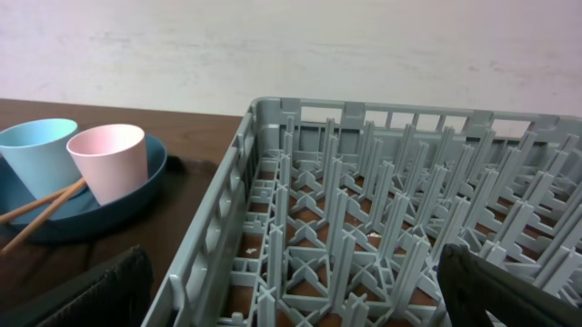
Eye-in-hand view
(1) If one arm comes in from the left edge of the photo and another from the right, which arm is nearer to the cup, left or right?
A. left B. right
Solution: A.
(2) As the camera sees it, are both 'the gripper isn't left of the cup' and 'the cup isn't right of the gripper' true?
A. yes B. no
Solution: A.
